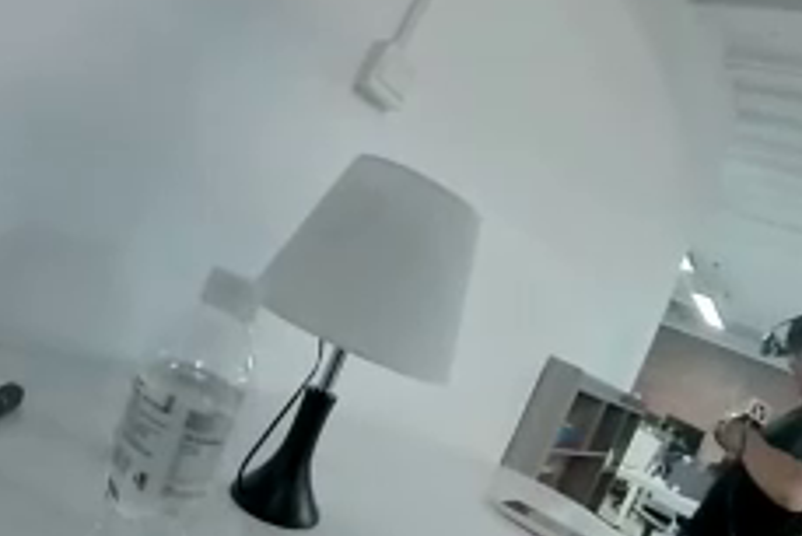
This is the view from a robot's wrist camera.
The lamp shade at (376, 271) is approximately 16.3 centimetres in width.
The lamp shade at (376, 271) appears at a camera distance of 44.4 centimetres.
